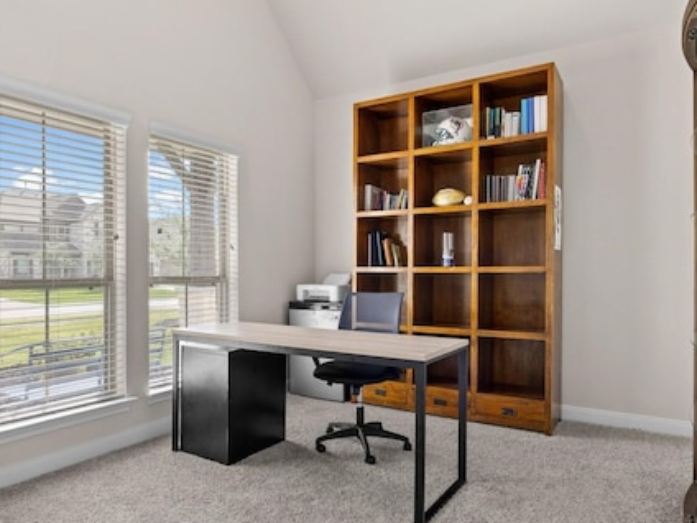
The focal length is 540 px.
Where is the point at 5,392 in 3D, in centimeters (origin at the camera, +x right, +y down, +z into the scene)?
(-176, 67, 261)

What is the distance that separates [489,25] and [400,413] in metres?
2.93

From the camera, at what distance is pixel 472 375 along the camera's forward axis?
3.83 metres

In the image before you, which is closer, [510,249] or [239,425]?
[239,425]

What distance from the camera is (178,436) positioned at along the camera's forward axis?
308 cm

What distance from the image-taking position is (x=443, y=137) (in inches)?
163

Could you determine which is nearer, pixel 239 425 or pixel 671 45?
pixel 239 425

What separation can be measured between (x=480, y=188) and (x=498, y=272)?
0.63 meters

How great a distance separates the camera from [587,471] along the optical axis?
9.61 ft

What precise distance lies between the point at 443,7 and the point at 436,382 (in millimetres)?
2791

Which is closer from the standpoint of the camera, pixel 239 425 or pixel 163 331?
pixel 239 425

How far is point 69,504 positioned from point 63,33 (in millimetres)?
2415

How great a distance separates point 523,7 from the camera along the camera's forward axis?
387cm

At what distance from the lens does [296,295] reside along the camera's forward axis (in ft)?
15.3

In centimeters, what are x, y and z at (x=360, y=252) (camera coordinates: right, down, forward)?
(9, -7, 444)

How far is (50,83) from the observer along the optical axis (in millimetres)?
2769

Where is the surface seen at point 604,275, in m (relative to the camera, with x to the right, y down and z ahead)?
(1.78, 0.10, 3.88)

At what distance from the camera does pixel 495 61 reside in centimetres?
426

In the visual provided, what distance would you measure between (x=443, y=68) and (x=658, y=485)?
327 centimetres

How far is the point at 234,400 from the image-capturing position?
293 centimetres

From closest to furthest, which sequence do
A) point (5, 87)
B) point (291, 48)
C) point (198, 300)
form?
point (5, 87)
point (198, 300)
point (291, 48)

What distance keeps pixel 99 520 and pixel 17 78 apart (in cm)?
216

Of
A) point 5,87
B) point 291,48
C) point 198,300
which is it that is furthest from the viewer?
point 291,48
